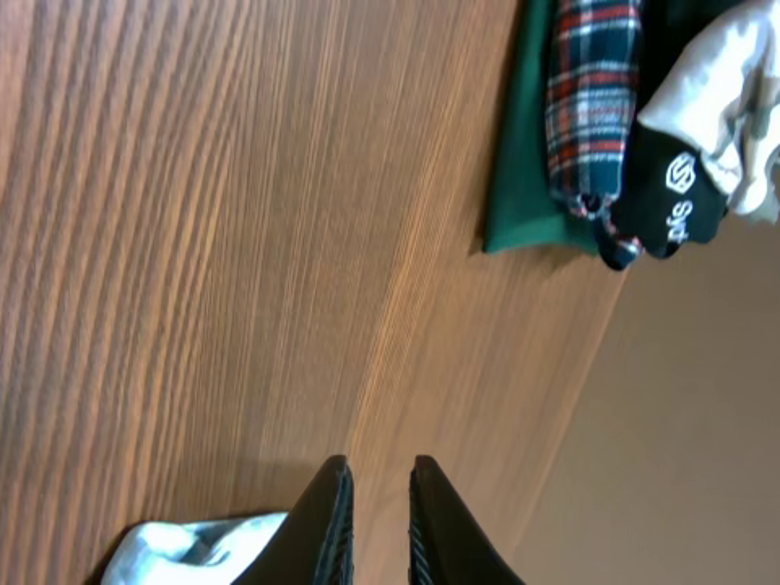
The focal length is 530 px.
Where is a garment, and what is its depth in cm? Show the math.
Pixel: (597, 30)
Edge pixels: (547, 104), (634, 111)
Size in pixels = √((634 − 547)² + (111 − 104)²) = 87 px
Real size ≈ 4.9 cm
Distance = focal length × real size / size in pixels = 530 × 4.9 / 87 = 29.9 cm
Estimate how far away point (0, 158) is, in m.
0.174
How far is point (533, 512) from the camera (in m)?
0.676
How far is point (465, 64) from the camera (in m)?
0.300
